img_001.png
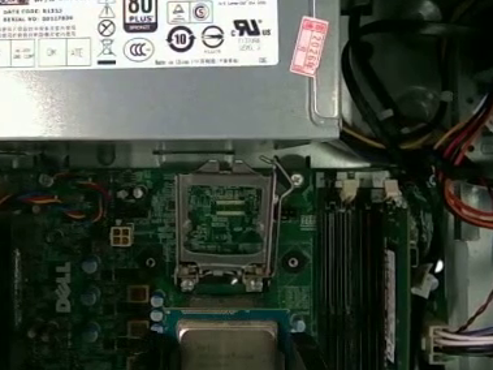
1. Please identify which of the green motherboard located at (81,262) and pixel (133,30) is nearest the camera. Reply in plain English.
Pixel (133,30) is closer.
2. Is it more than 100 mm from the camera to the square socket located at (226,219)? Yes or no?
yes
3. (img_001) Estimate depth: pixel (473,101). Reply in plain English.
284 mm.
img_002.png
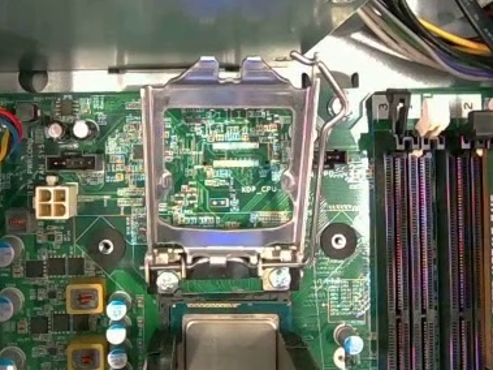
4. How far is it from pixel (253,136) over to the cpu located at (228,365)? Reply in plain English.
Close to 72 mm.
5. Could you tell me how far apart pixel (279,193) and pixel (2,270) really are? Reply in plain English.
Close to 92 mm.
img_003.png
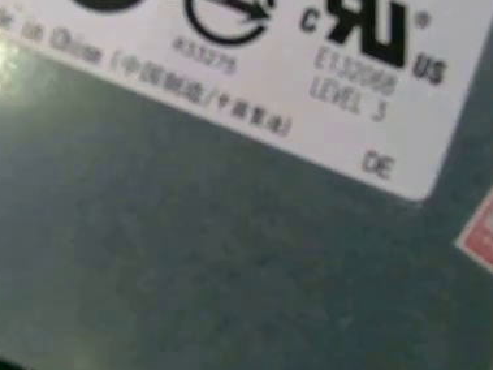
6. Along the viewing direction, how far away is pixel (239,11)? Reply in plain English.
Roughly 33 mm.
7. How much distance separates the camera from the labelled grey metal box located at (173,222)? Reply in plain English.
Depth: 33 mm.
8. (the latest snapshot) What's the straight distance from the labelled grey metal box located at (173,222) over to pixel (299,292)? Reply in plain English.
It comes to 9 mm.
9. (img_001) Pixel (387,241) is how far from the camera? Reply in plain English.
Pixel (387,241) sits about 265 mm away.
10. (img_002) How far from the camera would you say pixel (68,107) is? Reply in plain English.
Roughly 160 mm.
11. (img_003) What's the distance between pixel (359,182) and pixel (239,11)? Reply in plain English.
Somewhere around 14 mm.
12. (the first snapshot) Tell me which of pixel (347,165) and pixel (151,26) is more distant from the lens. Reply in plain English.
Pixel (347,165) is further.
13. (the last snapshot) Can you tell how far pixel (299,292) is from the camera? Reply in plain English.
34 mm or so.
